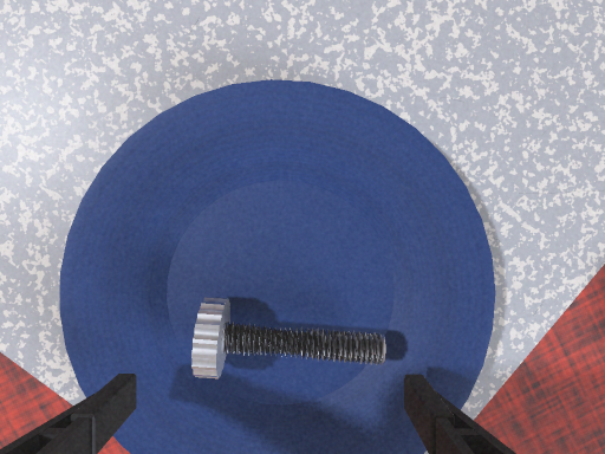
the plate located at 284,252 distance to camera = 159 millimeters
the point at 317,157 depth value = 152 millimeters
depth gap the point at 534,287 vs the bolt located at 252,339 = 24 millimeters
the point at 599,212 z-depth = 165 millimeters
line length the plate located at 284,252 to the bolt located at 252,339 = 36 millimeters
the point at 576,118 distance from viewpoint = 163 millimeters
